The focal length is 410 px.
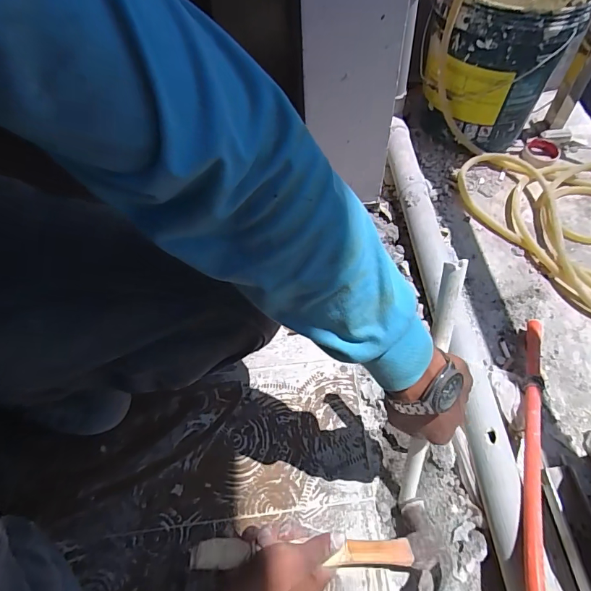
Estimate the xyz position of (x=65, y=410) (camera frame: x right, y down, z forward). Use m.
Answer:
(-0.296, 0.148, 0.565)

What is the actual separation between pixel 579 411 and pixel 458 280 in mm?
461

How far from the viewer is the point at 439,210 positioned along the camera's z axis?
0.87 meters

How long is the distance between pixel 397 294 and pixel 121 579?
0.50m

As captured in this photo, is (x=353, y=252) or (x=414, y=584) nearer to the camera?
(x=353, y=252)

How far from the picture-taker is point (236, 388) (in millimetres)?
636

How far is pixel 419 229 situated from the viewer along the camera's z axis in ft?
2.46

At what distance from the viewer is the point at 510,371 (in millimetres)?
662

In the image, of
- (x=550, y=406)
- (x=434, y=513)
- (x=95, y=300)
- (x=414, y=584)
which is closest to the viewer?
(x=95, y=300)

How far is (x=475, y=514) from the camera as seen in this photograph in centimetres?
54.3

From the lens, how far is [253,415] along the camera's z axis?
0.61 metres

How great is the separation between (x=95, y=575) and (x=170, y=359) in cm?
33.8

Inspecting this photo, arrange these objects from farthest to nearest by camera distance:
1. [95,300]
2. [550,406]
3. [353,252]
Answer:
1. [550,406]
2. [95,300]
3. [353,252]

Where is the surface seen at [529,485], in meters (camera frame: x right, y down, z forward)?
(0.311, 0.251, 0.526)

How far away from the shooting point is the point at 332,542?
444mm

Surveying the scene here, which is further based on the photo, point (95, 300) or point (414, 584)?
point (414, 584)

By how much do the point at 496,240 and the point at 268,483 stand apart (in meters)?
0.64

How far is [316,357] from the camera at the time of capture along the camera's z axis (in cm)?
65.5

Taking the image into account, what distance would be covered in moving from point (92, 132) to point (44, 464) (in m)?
0.56

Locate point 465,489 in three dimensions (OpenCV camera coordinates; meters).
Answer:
(0.240, 0.271, 0.564)

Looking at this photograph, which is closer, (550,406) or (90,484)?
(90,484)

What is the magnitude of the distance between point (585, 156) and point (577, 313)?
0.48 meters

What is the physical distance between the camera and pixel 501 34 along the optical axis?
70.7cm
